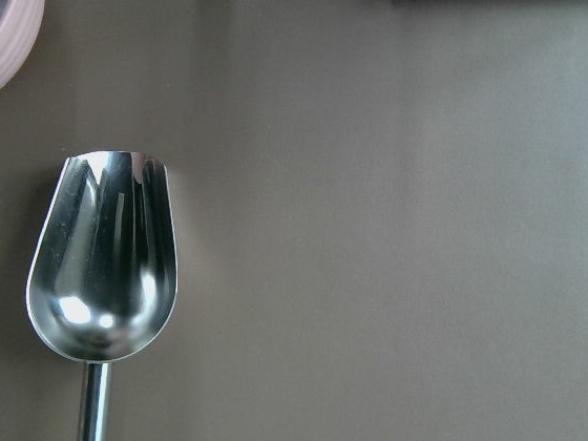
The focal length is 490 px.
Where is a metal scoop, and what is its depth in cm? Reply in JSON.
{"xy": [105, 264], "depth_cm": 33.9}
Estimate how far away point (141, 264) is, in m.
0.34
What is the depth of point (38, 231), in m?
0.36
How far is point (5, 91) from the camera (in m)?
0.36
